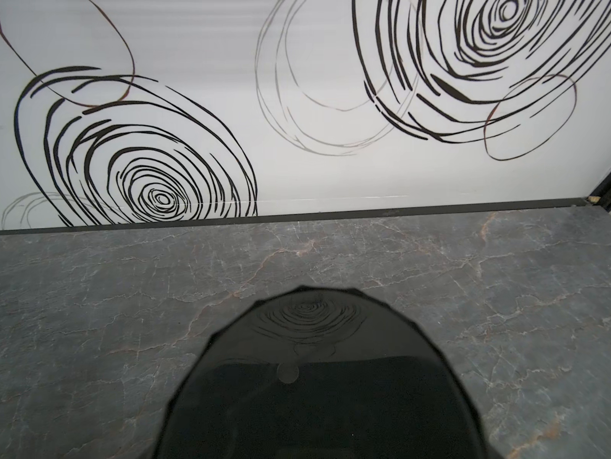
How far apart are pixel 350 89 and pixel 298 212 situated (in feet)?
0.647

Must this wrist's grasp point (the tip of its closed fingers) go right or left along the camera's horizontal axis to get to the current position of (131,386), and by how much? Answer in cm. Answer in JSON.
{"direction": "left", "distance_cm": 17.7}

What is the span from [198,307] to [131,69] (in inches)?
10.68

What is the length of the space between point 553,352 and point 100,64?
586mm

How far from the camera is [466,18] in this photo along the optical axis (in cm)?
27.6

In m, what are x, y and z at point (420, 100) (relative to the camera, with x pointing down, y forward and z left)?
(-0.160, 0.333, -0.154)

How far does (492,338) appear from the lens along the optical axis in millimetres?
271

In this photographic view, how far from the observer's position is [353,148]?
376 mm

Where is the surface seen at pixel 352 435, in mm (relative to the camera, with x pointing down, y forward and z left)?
(169, 221, -42)

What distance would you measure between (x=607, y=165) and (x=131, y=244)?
0.763m

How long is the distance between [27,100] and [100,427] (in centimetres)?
35.9

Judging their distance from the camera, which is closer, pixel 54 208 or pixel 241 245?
pixel 241 245

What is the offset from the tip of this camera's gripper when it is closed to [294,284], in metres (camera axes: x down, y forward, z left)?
(0.015, 0.235, 0.019)

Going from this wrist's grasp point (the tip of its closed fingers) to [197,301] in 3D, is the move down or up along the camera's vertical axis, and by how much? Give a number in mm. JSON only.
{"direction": "down", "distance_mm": 31}

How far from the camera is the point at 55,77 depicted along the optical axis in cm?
31.9

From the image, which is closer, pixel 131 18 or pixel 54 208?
pixel 131 18

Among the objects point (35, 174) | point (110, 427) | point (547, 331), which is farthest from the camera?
point (35, 174)

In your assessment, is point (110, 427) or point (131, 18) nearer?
point (110, 427)

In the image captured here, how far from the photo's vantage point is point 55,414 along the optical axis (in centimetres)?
25.0

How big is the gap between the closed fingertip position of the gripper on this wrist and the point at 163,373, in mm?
244

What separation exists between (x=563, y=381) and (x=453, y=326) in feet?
0.352

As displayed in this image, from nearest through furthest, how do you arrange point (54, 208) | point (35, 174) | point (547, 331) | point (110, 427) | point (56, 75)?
point (110, 427) < point (547, 331) < point (56, 75) < point (35, 174) < point (54, 208)

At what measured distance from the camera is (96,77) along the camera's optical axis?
318mm

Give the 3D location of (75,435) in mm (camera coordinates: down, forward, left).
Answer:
(171, 238, 202)

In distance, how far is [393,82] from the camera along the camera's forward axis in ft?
1.047

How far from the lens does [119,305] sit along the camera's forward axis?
0.322 metres

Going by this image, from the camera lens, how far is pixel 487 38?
287 mm
